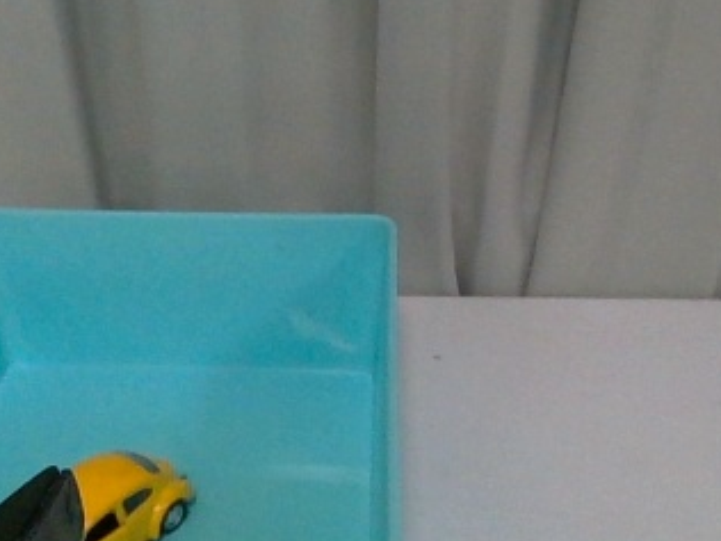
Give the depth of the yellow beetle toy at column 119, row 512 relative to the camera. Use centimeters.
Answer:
37.4cm
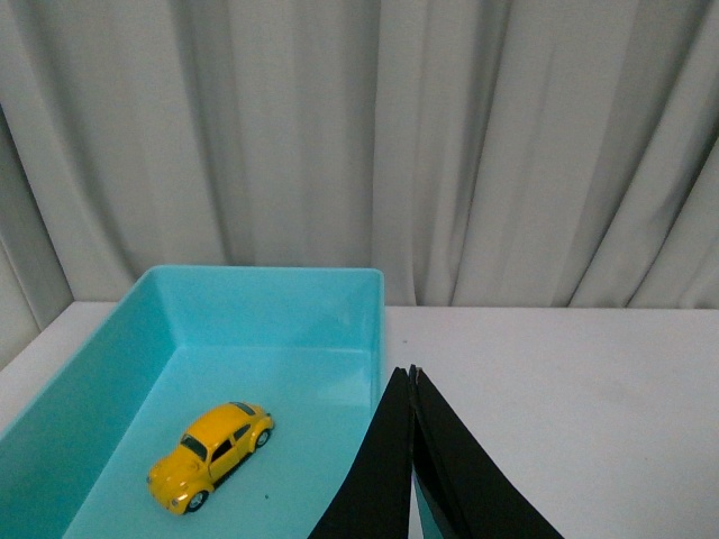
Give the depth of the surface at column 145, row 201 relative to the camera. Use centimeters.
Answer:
50.2cm
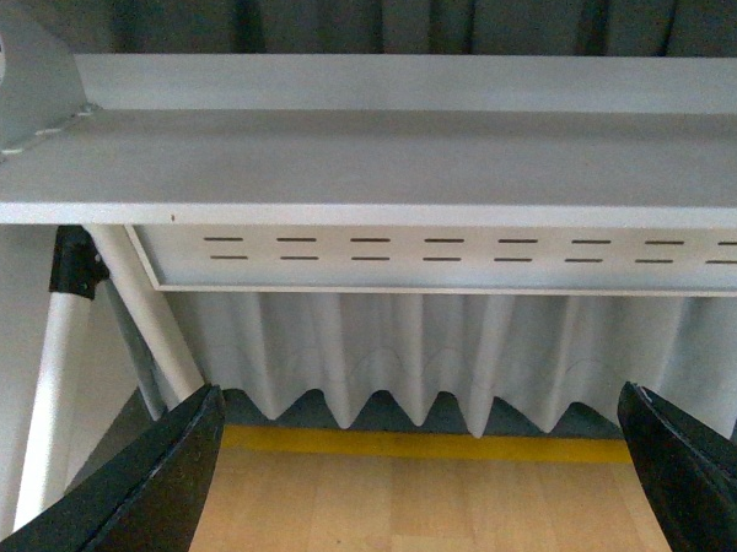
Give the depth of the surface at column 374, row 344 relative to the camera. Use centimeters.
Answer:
77.1cm
